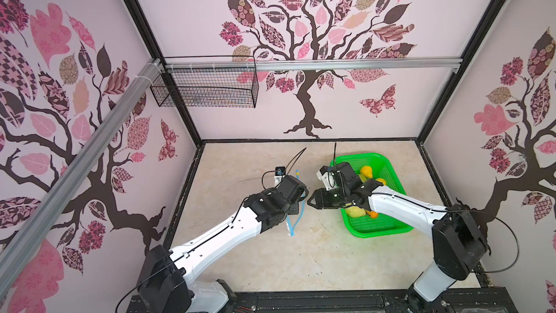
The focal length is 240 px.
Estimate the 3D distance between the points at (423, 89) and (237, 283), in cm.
113.0
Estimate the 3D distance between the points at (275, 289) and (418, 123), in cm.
103.9
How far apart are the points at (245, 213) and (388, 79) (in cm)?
85.4
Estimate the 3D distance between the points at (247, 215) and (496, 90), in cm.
91.1
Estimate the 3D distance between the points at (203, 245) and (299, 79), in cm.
79.6
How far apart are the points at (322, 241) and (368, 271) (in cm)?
19.0
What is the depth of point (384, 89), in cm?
107.8
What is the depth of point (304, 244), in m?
0.895
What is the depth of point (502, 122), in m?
0.781
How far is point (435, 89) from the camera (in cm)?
108.0
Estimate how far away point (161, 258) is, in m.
0.419
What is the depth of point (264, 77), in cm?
101.1
